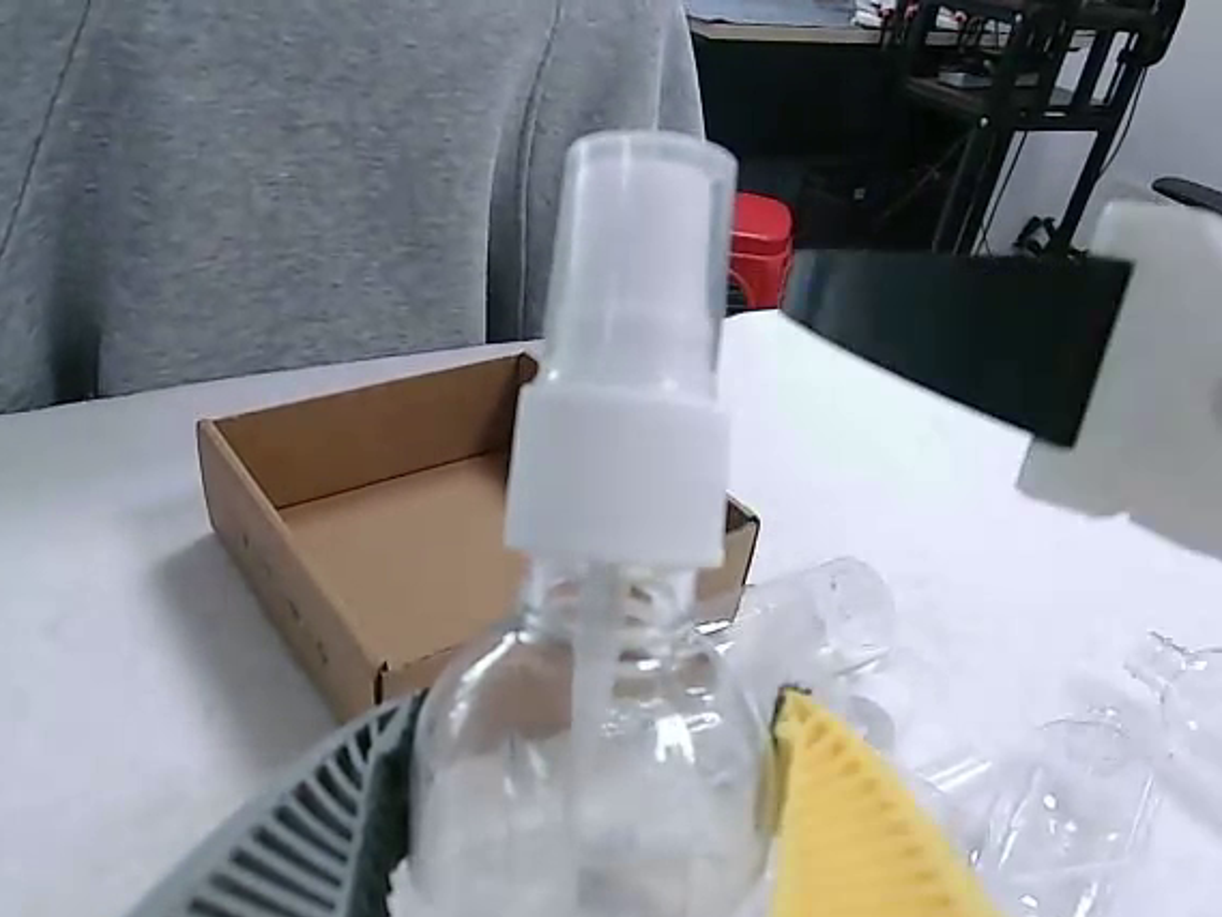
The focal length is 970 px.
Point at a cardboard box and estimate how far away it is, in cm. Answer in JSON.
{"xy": [353, 503], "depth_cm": 42.7}
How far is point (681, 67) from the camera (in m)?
0.54
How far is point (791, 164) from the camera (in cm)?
202.3
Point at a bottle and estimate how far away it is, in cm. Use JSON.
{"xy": [591, 752], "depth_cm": 10.1}
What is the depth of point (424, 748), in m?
0.11
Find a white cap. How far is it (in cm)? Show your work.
Position in the image: (619, 439)
Edge pixels: (611, 561), (645, 131)
Size in the image = sqrt((645 - 611)^2 + (561 - 131)^2) = 431 px
Real size ≈ 4.3 cm
Depth = focal length * real size / size in the image = 970 * 4.3 / 431 = 9.7 cm
